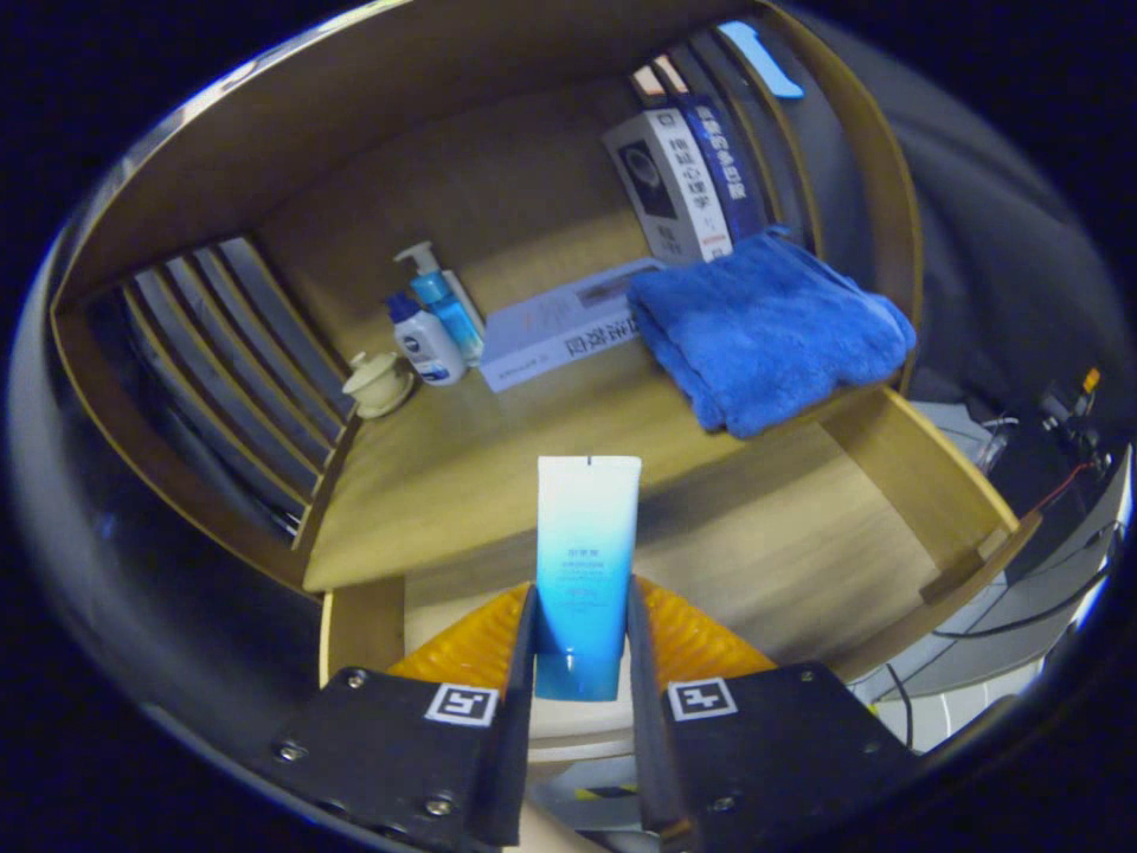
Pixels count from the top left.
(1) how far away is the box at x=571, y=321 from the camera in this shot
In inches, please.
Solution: 14.4 in
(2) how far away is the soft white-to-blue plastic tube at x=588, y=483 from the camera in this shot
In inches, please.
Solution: 5.3 in
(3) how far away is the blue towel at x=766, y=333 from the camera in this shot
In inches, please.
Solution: 8.1 in
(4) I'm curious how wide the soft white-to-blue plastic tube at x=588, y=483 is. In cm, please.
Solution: 3.2 cm
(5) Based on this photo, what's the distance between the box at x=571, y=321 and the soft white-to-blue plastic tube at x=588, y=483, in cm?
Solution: 27.8 cm
